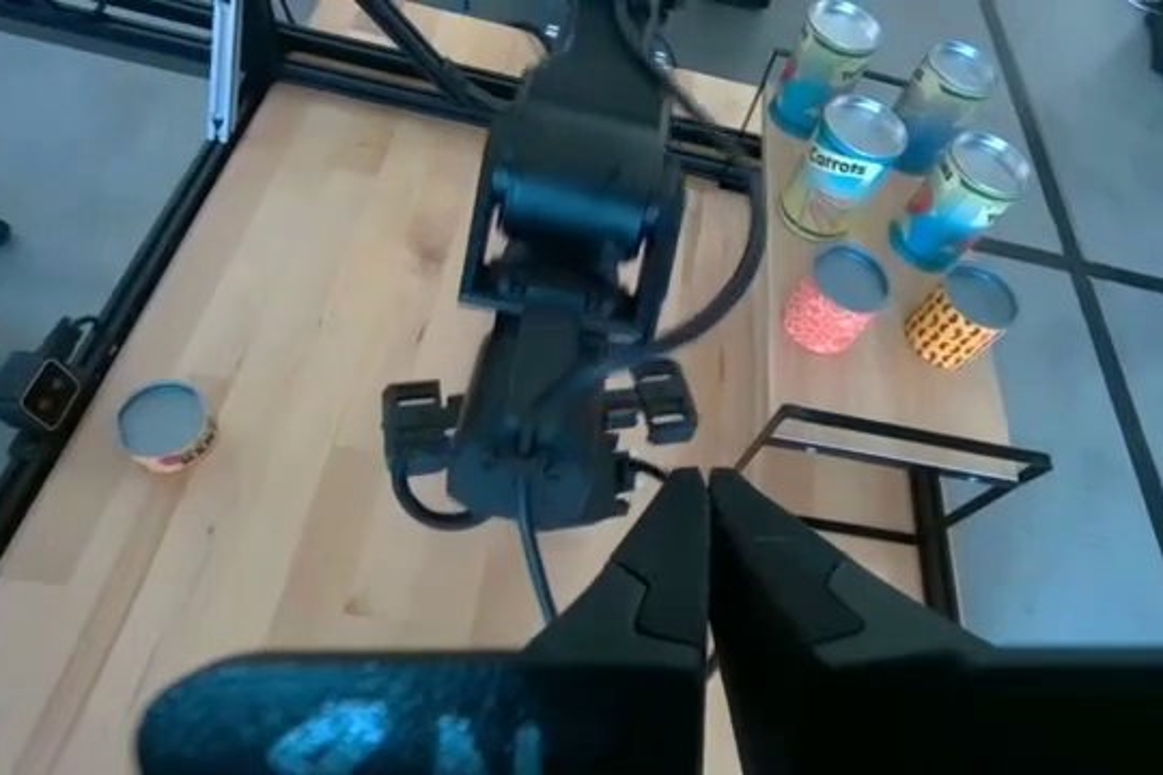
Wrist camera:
Should someone behind the camera, looking the same way, grab the blue can seen at <976, 184> with their left or right hand to avoid reaching across their body?
Answer:
right
Which direction, left or right, would you tug the yellow patterned can seen at <961, 319> to get it nearer the middle of the image?
Answer:
left
Want the blue can seen at <976, 184> farther from the image centre? Push it from which side, right or left?
Answer:
left
